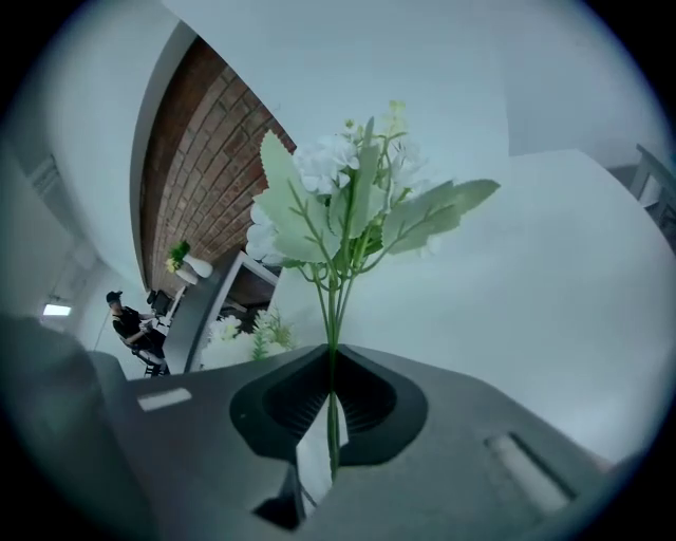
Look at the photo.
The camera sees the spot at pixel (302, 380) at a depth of 2.8 in.
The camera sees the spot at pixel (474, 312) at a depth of 5.8 in.
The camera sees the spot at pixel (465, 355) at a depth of 5.2 in.
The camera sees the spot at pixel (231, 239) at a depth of 32.2 in.
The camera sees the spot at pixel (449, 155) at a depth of 10.0 in.
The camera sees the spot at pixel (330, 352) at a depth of 3.8 in.
